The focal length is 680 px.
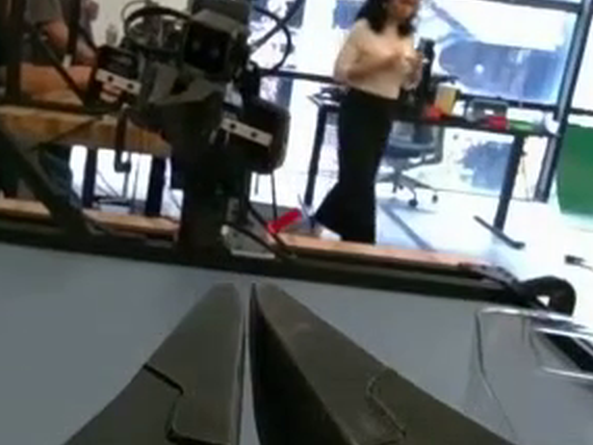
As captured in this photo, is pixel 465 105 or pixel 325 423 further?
pixel 465 105

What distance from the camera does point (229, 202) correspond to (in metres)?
0.731

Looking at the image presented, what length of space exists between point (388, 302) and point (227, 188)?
0.201 meters

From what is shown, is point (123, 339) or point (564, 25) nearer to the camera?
point (123, 339)

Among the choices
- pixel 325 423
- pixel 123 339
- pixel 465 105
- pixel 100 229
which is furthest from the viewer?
pixel 465 105

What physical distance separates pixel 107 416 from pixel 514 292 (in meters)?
0.753

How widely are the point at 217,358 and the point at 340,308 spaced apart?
0.607 meters

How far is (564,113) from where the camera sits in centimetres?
427.3

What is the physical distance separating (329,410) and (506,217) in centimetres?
416.4

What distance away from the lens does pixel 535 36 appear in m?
4.203

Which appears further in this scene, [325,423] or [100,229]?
[100,229]

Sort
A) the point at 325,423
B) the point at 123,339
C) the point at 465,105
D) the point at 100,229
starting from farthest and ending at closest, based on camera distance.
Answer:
the point at 465,105 > the point at 100,229 > the point at 123,339 > the point at 325,423

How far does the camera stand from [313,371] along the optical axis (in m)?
0.079

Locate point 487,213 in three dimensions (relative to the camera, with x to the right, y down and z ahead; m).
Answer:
(1.057, -0.056, 4.064)

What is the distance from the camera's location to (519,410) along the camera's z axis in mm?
539

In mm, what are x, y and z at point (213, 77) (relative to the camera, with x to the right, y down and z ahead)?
(-70, -120, 565)

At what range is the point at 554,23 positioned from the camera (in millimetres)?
4201

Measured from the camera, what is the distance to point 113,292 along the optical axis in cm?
62.5

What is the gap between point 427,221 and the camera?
12.456ft

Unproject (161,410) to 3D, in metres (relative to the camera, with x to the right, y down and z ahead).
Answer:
(-0.013, 0.018, 0.066)

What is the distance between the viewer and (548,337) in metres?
0.696

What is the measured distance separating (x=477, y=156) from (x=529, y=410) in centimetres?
360.7

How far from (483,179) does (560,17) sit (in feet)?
3.508
